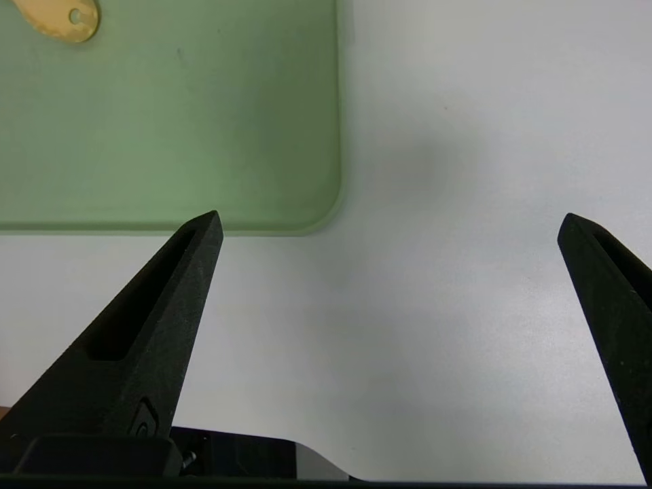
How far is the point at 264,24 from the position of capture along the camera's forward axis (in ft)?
0.873

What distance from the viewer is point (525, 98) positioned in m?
0.234

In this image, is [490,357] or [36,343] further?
[36,343]

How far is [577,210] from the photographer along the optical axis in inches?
9.24

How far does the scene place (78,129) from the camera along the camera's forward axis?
1.019ft

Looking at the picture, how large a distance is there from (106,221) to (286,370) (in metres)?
0.162

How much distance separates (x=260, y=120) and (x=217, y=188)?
0.170ft

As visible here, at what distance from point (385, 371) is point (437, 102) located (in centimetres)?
16.6

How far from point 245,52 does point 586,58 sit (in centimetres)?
19.3

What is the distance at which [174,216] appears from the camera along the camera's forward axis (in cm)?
30.0

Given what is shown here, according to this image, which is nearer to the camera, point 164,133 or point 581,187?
point 581,187

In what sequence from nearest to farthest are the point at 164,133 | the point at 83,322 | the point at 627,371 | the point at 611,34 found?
the point at 627,371
the point at 611,34
the point at 164,133
the point at 83,322

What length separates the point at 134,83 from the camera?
0.965 ft

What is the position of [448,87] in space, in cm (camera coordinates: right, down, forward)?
(6.9, -8.8, 24.4)

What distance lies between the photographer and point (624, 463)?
0.245m

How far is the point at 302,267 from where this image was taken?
11.13 inches

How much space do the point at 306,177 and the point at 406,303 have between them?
0.324 feet

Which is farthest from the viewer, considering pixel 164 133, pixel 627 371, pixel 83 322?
pixel 83 322

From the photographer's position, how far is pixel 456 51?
0.790 ft

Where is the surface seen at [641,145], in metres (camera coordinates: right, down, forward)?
(0.167, -0.053, 0.222)

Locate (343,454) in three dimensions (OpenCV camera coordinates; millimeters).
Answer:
(12, 141, 293)

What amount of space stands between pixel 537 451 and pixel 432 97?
220 mm

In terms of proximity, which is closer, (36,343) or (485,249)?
(485,249)
